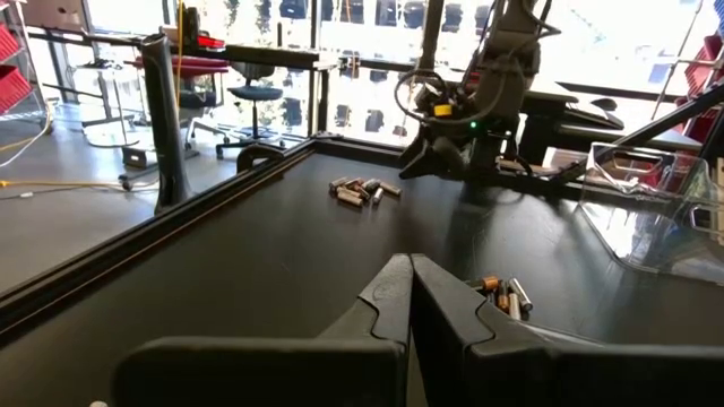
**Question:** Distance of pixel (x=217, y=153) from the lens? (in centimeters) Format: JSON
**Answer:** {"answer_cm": 345.2}

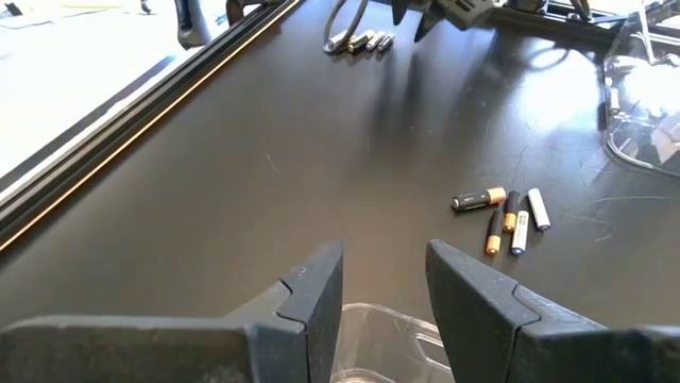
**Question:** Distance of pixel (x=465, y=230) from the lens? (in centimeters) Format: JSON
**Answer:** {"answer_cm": 31.3}

